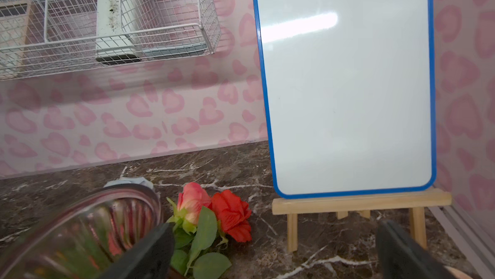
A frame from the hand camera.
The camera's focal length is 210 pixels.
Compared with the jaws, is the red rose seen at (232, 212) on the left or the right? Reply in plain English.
Horizontally, the red rose seen at (232, 212) is offset from the gripper to the left.
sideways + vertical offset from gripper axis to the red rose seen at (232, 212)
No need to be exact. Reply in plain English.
The sideways and vertical offset from the gripper's axis to the red rose seen at (232, 212) is 6 cm left and 19 cm down.
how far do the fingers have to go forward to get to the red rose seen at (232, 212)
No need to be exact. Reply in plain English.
Along the gripper's pointing direction, the red rose seen at (232, 212) lies ahead of the fingertips by 17 cm.
